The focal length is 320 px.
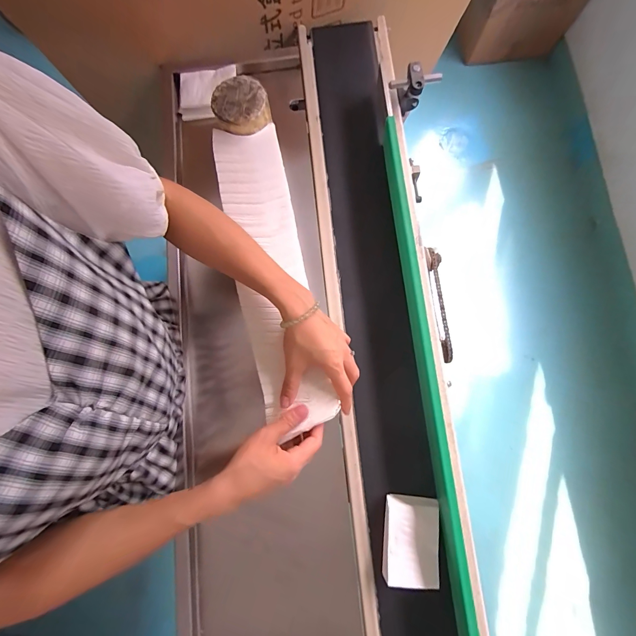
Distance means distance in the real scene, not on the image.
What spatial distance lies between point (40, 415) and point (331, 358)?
10.71 inches

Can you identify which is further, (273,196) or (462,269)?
(462,269)

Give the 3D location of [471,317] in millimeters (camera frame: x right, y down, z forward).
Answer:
(931, -1, 1959)

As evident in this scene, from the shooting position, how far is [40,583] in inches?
11.49

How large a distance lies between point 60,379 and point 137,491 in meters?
0.252

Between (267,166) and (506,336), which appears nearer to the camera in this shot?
(267,166)

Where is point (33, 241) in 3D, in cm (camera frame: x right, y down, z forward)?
(-19.6, -5.3, 22.2)

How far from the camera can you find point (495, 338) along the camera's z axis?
6.189 feet

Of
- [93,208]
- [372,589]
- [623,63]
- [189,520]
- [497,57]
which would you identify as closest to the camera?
[93,208]

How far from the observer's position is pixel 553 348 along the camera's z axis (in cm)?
166.8

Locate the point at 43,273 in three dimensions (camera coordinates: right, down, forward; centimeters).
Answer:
(-19.2, -3.1, 22.6)

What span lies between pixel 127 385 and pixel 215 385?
0.302 m

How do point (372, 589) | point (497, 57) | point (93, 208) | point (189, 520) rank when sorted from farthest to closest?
point (497, 57), point (372, 589), point (189, 520), point (93, 208)

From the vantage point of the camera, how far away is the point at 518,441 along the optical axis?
1.435m

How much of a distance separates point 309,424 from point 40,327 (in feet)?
0.988

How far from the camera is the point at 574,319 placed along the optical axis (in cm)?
159.3

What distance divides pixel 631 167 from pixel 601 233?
0.916ft

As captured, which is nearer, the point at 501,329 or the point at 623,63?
the point at 623,63

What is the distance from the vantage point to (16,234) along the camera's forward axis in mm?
213

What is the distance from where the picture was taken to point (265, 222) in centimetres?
46.8

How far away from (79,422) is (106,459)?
49 mm

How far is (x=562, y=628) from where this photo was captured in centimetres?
142.7

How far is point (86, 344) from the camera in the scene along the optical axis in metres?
0.250
